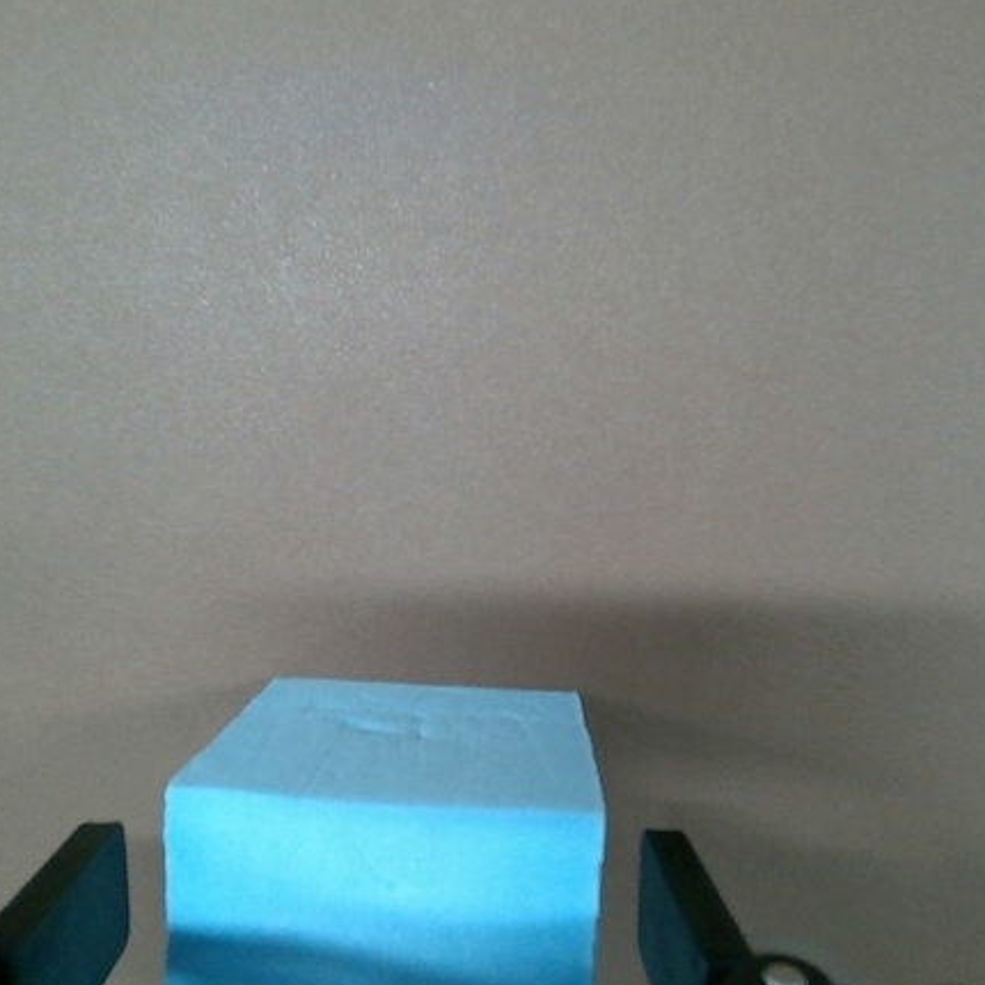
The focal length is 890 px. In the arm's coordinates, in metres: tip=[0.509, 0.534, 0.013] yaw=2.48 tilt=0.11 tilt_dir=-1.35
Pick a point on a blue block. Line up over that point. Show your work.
Blue block: at (383, 830)
Spot straight below the gripper: (391, 848)
Offset right in the picture ≈ 0.005 m
Offset up in the picture ≈ 0.021 m
Picture right, in the arm's axes = (cos(yaw), sin(yaw)) = (cos(2.48), sin(2.48)) = (-0.789, 0.614)
Picture up, in the arm's axes = (-sin(yaw), cos(yaw)) = (-0.614, -0.789)
Move = offset right · picture right + offset up · picture up = 0.005 · (-0.789, 0.614) + 0.021 · (-0.614, -0.789) = (-0.017, -0.013) m
New position = tip + move = (0.509, 0.534) + (-0.017, -0.013) = (0.492, 0.521) m
Length of the move = √((-0.017)² + (-0.013)²) = 0.021 m
Lined up before moving (within 0.02 m)? 0.021 ≥ 0.02, so no
